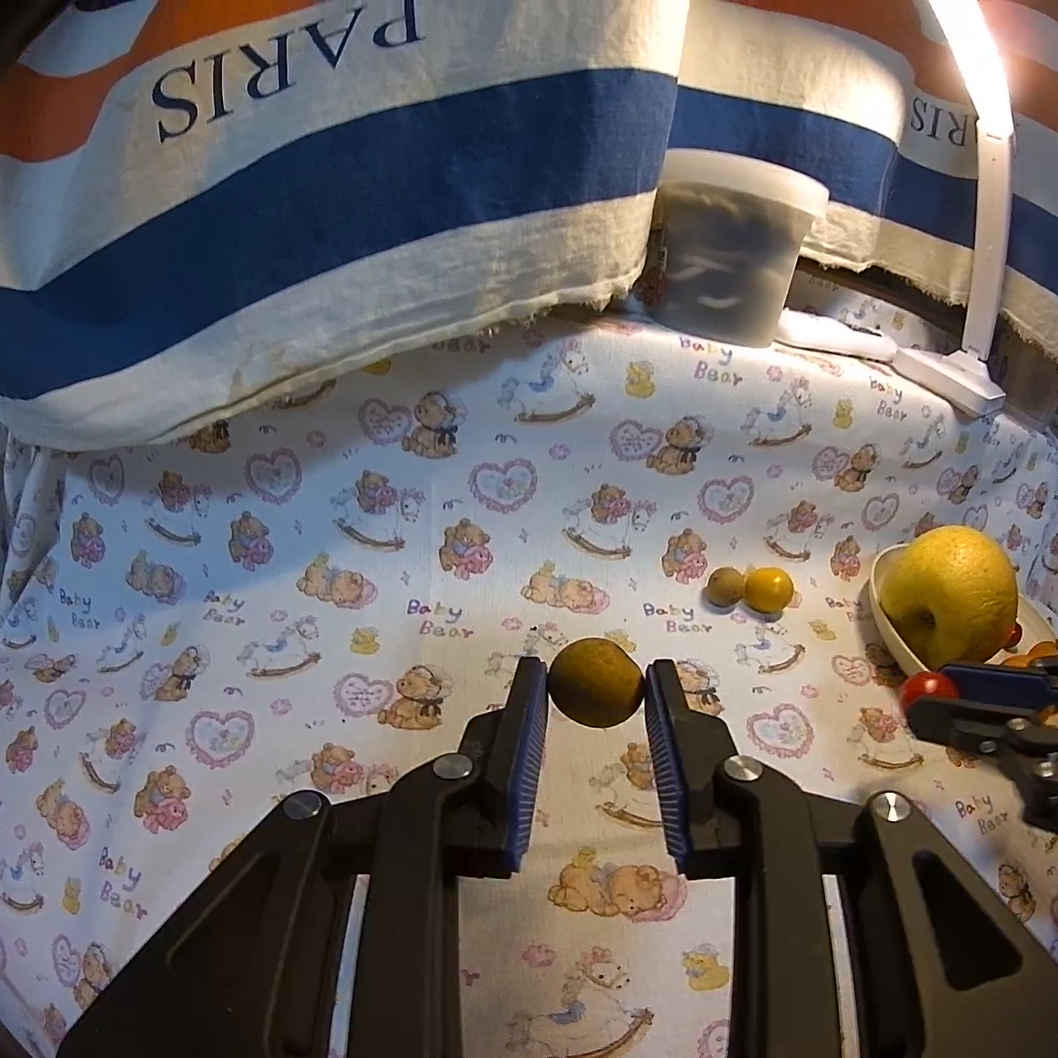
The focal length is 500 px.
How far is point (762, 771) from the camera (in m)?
0.08
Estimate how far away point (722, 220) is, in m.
0.21
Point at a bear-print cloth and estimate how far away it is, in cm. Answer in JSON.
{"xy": [291, 596], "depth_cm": 24.5}
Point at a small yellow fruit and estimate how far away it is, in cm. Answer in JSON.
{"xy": [771, 589], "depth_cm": 28.2}
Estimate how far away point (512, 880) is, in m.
0.15
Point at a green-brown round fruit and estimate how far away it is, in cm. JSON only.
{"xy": [594, 681], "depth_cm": 11.7}
